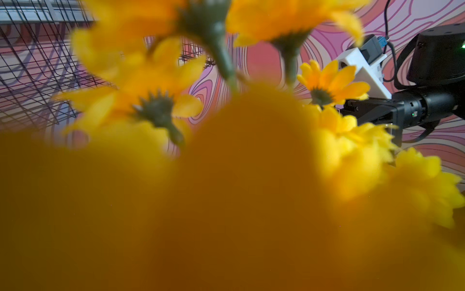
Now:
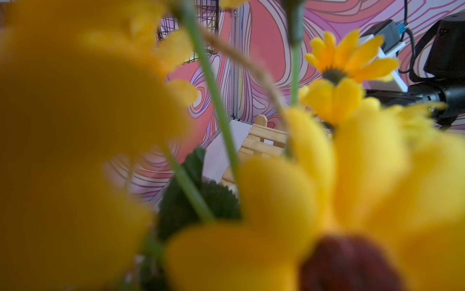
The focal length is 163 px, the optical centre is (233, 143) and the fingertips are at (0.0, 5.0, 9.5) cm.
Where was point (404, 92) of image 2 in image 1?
[388, 100]
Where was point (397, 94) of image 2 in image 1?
[381, 101]
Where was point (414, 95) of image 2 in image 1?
[397, 102]
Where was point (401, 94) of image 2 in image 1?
[386, 101]
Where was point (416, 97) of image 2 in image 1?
[398, 104]
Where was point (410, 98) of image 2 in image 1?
[393, 105]
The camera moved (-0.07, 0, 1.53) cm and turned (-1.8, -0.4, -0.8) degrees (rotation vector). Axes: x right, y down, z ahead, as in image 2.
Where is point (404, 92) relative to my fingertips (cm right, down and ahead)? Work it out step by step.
Same point in image 1: (388, 100)
Lens distortion: small
With the camera's turn undone = (388, 100) rotated by (1.8, 0.4, 0.8) degrees = (392, 96)
Parallax in x = 392 - 404 = -12 px
Pixels from centre = 392 - 233 = 159 px
Depth = (focal length * move right - pixels from centre * move ahead) / parallax = (163 * (-0.07) - 159 * 1.53) / (-12) = (-11.41 - 243.27) / (-12) = -254.68 / (-12) = 21.2 cm
Right of the camera: about 22.4 cm
Down from the camera: about -6.2 cm
Offset = (right, down, depth) - fingertips = (22.4, -6.2, 21.2) - (0.0, 5.0, 9.5) = (22.4, -11.2, 11.7) cm
If I closed now, would that point be between the fingertips? no
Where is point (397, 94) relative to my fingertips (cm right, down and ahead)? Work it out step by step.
Same point in image 1: (381, 101)
Lens distortion: small
With the camera's turn undone = (381, 101) rotated by (1.8, 0.4, 0.8) degrees = (385, 97)
Parallax in x = 385 - 397 = -12 px
Pixels from centre = 385 - 233 = 152 px
Depth = (focal length * move right - pixels from centre * move ahead) / parallax = (163 * (-0.07) - 152 * 1.53) / (-12) = (-11.41 - 232.56) / (-12) = -243.97 / (-12) = 20.3 cm
Right of the camera: about 20.5 cm
Down from the camera: about -5.7 cm
Offset = (right, down, depth) - fingertips = (20.5, -5.7, 20.3) - (0.0, 5.0, 9.5) = (20.5, -10.7, 10.8) cm
If I closed now, would that point be between the fingertips? no
